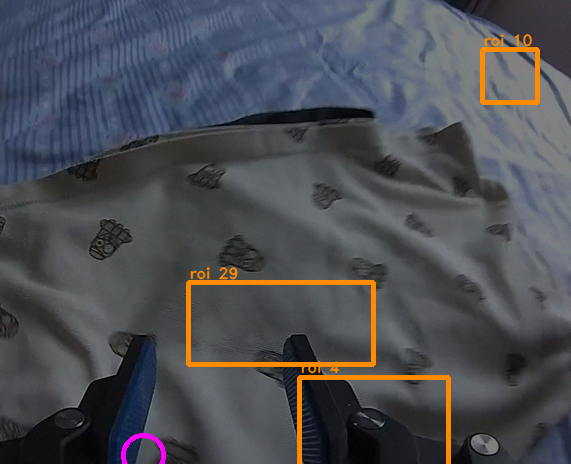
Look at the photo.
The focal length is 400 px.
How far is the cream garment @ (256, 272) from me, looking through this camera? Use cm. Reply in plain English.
Depth: 19.2 centimeters.

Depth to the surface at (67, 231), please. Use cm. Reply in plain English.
It's roughly 17.3 centimeters from the lens.

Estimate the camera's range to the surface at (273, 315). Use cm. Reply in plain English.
18.3 centimeters.

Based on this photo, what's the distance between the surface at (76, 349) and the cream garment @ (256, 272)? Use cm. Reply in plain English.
My estimate is 9.2 centimeters.

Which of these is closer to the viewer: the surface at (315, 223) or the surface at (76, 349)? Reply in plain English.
Pretty sure it's the surface at (76, 349).

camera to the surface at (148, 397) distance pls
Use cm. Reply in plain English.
The depth is 10.0 centimeters.

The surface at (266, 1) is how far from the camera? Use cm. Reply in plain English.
I'd estimate 46.3 centimeters.

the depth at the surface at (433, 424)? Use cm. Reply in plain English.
Approximately 16.1 centimeters.

